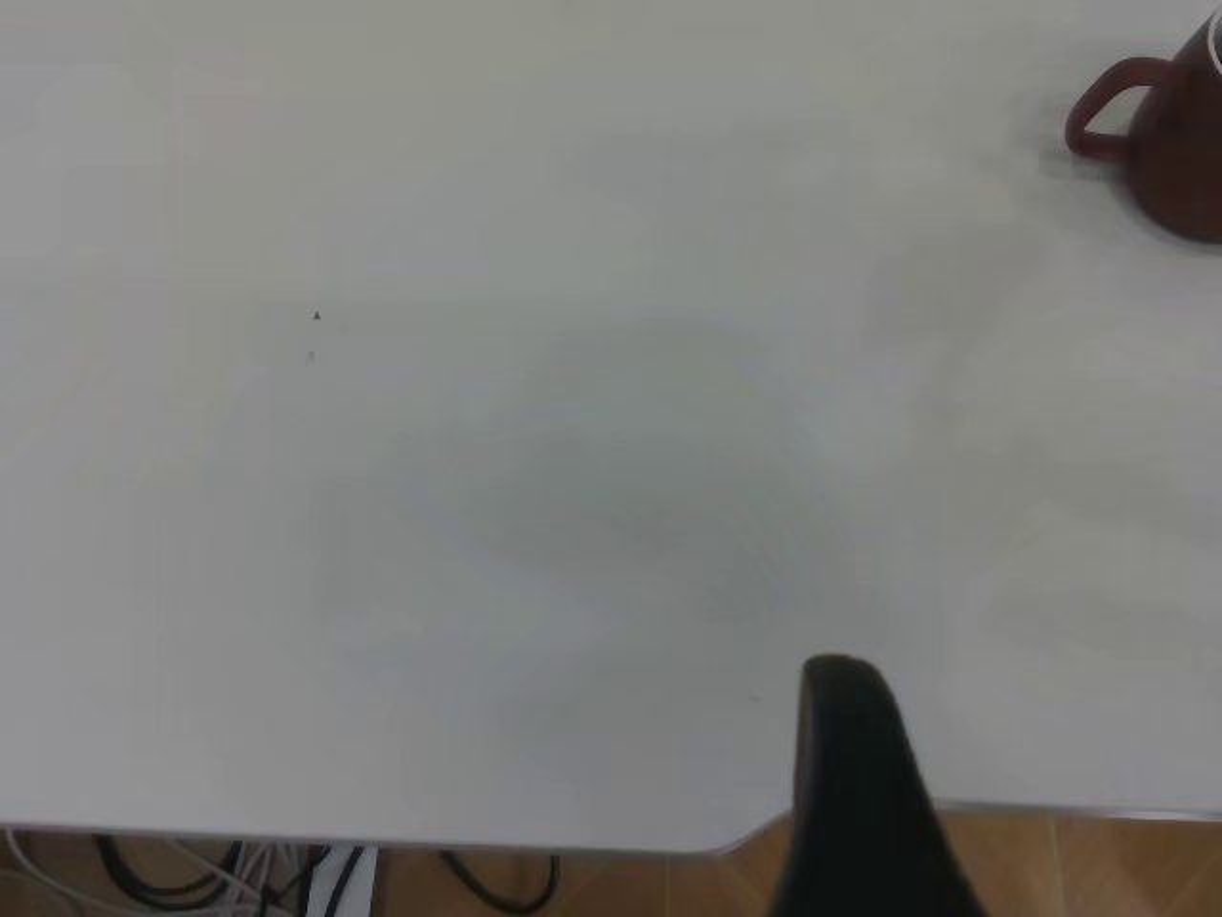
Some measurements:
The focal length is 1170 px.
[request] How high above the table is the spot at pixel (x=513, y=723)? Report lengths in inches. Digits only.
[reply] 0.0
